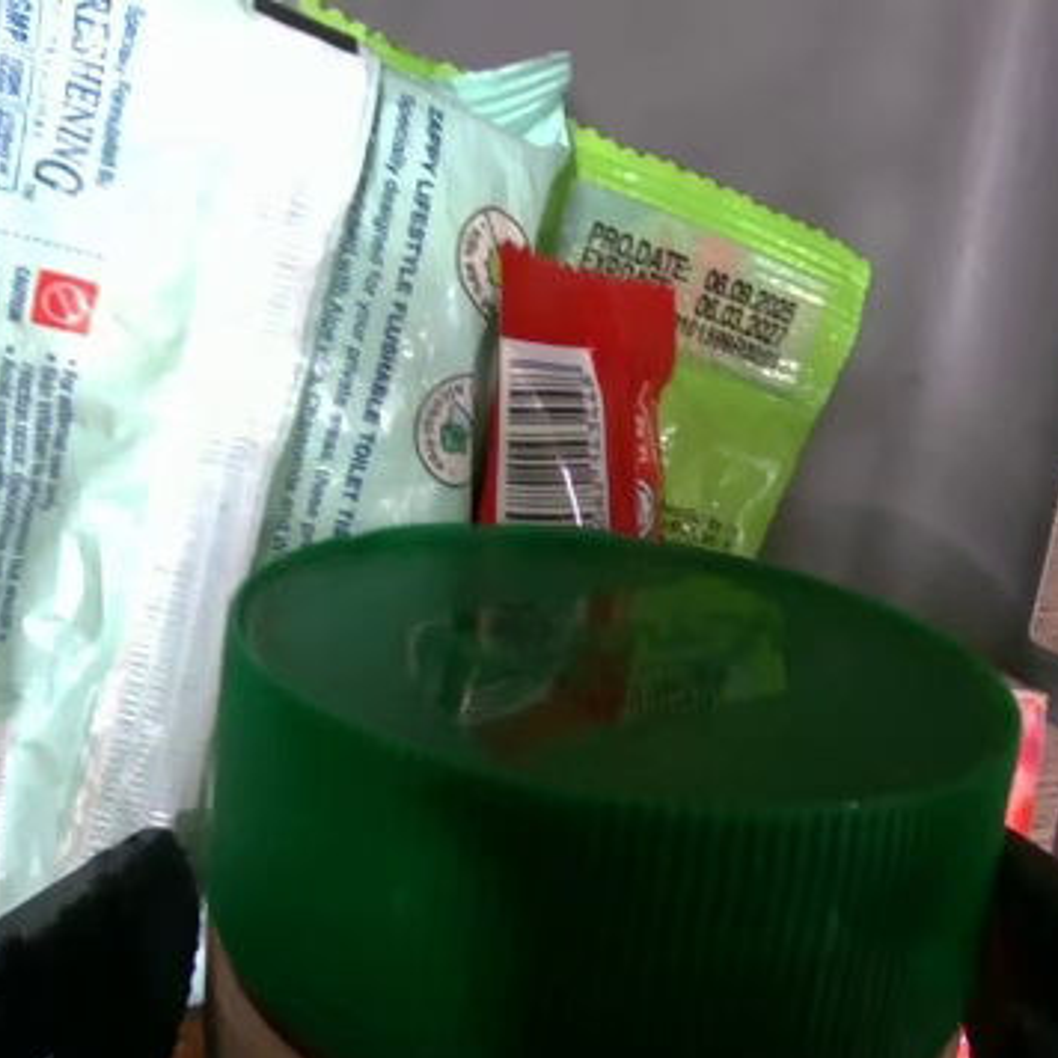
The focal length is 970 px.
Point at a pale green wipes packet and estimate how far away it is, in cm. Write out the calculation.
Position in the image: (468, 158)
Endpoints: (324, 282), (488, 326)
Size in the image = √((488 − 324)² + (326 − 282)²) = 170 px
Physical size ≈ 1.9 cm
Distance from the camera = focal length × physical size ÷ size in the image = 970 × 1.9 ÷ 170 = 10.8 cm
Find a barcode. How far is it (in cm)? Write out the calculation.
Position in the image: (554, 476)
Endpoints: (551, 525), (559, 347)
Size in the image = √((559 − 551)² + (525 − 347)²) = 178 px
Physical size ≈ 2.1 cm
Distance from the camera = focal length × physical size ÷ size in the image = 970 × 2.1 ÷ 178 = 11.4 cm
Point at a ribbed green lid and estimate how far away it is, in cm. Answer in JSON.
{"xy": [717, 845], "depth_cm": 6.1}
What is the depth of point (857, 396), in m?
0.14
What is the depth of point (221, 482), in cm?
10.0
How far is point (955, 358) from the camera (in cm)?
14.3
